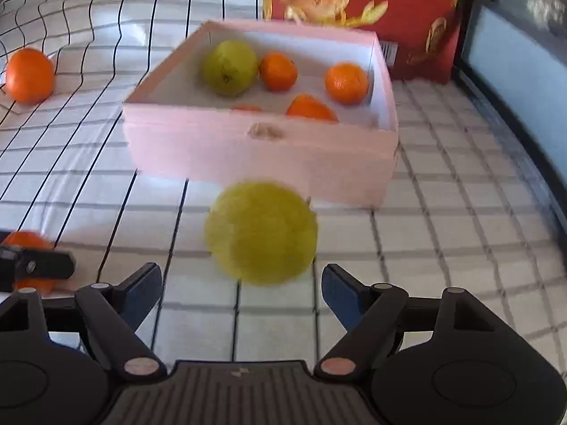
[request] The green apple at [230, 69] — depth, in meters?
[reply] 0.315 m.
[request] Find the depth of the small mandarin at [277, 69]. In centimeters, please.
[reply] Close to 32.8 cm.
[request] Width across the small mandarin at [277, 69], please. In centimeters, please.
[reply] About 4.4 cm, judging by the image.
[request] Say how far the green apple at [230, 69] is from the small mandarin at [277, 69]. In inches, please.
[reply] Straight line: 2.0 in.
